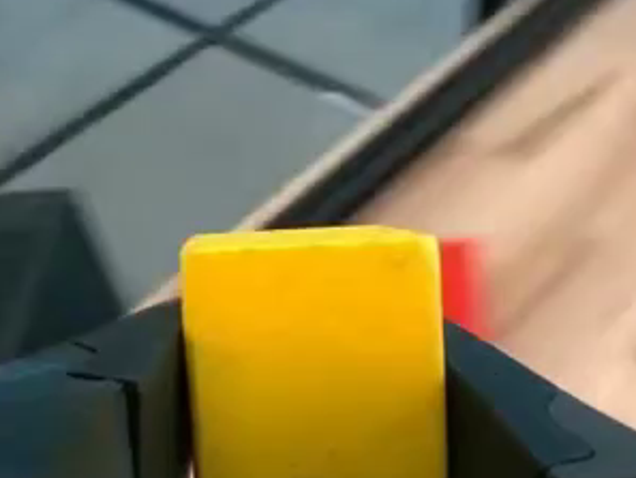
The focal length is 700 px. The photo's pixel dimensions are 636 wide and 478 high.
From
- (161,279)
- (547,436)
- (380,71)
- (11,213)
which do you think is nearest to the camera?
(547,436)

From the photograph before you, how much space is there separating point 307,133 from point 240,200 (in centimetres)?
27.0

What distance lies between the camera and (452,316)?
306 mm

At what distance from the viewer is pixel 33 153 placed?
1.824 metres

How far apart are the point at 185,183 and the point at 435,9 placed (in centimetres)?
94.2

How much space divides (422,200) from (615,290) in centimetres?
10.0

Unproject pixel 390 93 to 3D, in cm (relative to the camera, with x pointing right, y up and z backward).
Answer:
(18.1, 37.5, -181.4)

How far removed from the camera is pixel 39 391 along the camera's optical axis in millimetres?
60

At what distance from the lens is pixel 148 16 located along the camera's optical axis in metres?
2.253

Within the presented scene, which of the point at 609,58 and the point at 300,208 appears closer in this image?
the point at 300,208

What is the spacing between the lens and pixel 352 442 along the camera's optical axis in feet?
0.278

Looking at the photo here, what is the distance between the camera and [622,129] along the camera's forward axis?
0.395 metres

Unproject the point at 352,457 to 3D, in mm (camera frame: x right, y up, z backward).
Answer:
(4, -26, -85)

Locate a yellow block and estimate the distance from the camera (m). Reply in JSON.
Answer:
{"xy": [311, 361], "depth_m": 0.084}

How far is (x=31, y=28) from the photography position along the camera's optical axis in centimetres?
229.8

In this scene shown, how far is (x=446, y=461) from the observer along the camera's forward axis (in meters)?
0.084

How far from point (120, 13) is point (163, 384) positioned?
96.02 inches

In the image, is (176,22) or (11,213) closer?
(11,213)
